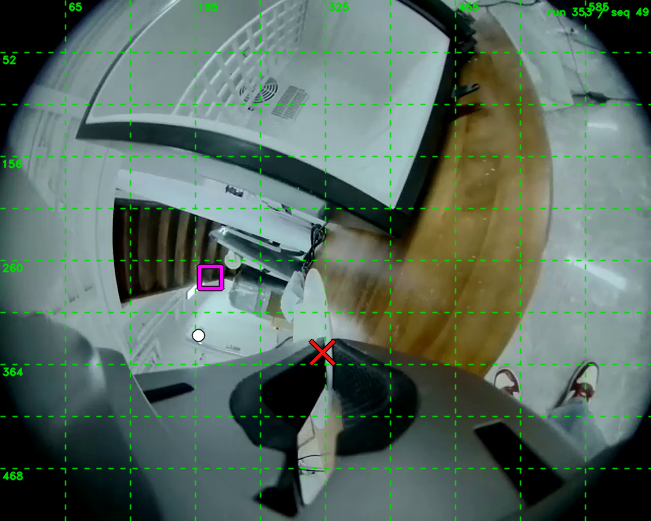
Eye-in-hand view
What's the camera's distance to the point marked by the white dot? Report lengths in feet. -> ~11ft
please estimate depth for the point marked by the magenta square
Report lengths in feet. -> ~10ft
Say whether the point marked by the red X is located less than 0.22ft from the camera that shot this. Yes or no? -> no
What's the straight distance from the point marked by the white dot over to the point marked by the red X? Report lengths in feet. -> ~17ft
